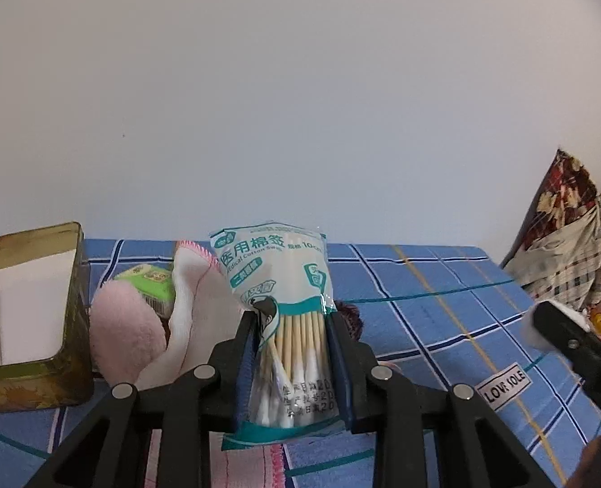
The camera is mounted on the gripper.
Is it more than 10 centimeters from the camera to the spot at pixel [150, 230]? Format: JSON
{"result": true}
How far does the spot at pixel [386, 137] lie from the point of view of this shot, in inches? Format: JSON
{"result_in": 12.9}
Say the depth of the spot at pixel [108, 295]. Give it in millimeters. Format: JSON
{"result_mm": 154}
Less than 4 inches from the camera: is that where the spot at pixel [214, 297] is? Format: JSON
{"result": false}
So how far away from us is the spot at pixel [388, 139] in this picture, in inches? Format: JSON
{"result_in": 13.0}
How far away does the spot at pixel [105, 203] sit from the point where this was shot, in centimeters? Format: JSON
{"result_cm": 27.8}
